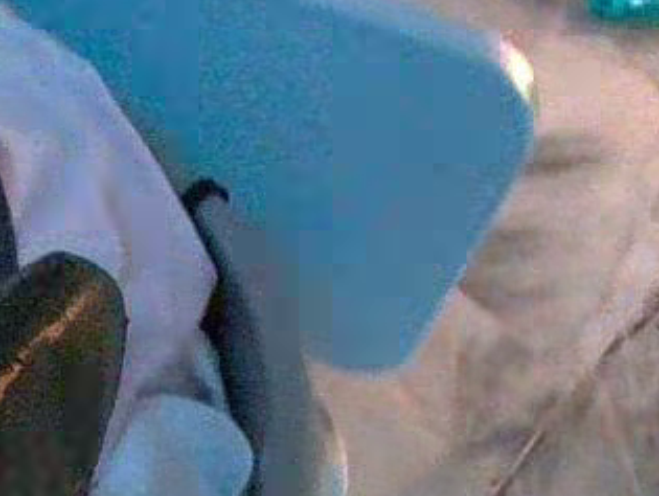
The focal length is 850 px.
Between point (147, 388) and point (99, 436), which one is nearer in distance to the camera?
point (99, 436)

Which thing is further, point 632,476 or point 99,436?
point 632,476

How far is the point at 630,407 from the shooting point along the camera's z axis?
3.263ft

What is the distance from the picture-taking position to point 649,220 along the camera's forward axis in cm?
121.1

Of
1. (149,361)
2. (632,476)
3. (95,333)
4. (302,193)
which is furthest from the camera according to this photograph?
(632,476)

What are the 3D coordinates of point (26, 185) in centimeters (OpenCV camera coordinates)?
(-8.5, -1.8, 23.7)

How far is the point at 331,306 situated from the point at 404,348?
40mm

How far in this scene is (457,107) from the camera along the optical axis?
0.324 meters

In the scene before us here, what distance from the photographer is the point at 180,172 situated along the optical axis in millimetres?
328

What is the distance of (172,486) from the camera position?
9.64 inches

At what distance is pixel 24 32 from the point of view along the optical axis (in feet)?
0.945

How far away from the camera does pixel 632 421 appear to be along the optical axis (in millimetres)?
982

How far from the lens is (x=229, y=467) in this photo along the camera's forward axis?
0.842 ft

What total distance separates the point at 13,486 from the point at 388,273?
307mm

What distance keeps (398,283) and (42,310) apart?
0.975 ft

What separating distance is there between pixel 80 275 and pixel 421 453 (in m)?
0.876

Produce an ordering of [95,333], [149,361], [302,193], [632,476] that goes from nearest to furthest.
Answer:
[95,333]
[149,361]
[302,193]
[632,476]

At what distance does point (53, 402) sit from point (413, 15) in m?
0.271

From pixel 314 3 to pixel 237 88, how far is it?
0.049m

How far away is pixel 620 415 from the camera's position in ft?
3.236

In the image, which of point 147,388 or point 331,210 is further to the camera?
point 331,210

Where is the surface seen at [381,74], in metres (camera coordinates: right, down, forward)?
(0.021, -0.067, 0.327)

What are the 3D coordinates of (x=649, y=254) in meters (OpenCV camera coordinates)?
(0.446, 0.010, 1.162)
